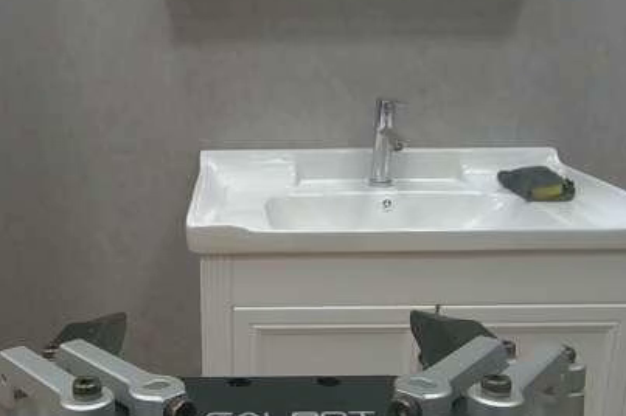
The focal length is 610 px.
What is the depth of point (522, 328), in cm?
100.0
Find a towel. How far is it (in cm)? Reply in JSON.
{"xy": [538, 185], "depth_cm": 121.2}
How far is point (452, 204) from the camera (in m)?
1.281
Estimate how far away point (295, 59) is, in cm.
134.9
